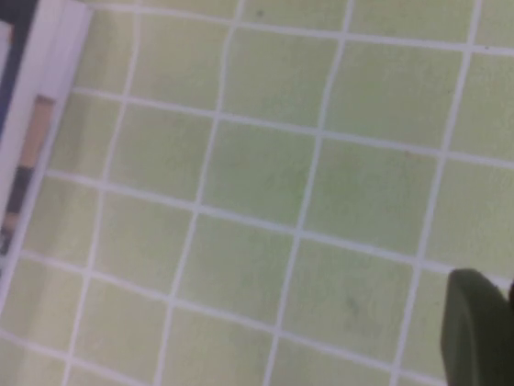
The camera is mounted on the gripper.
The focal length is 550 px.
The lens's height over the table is 20.8 cm.
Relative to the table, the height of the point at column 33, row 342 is 0.0 cm.
